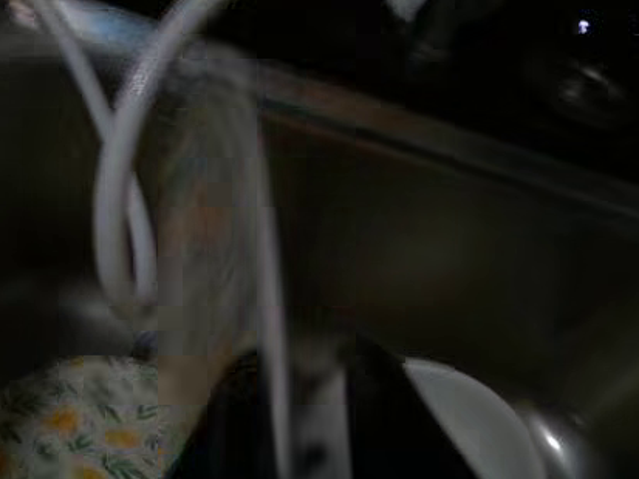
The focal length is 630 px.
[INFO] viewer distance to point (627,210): 16 in
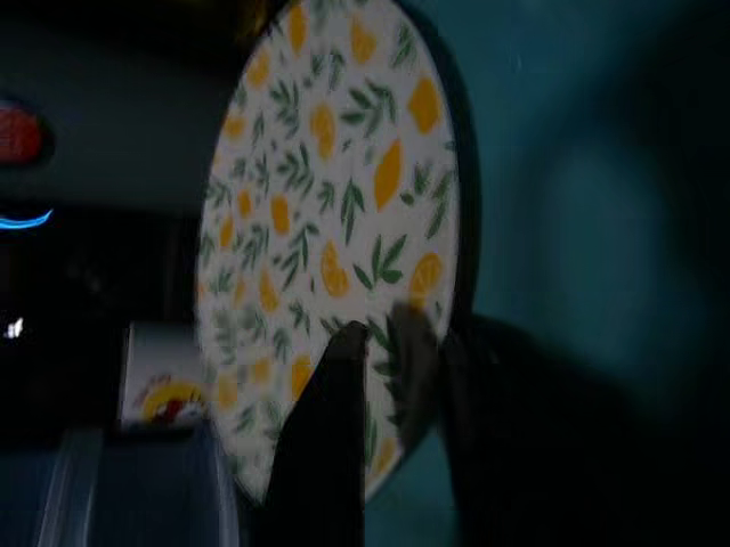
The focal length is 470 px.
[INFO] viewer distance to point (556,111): 4 in
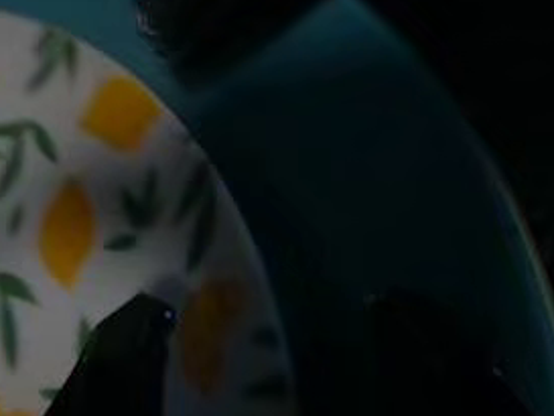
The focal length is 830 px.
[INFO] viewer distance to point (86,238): 5 in
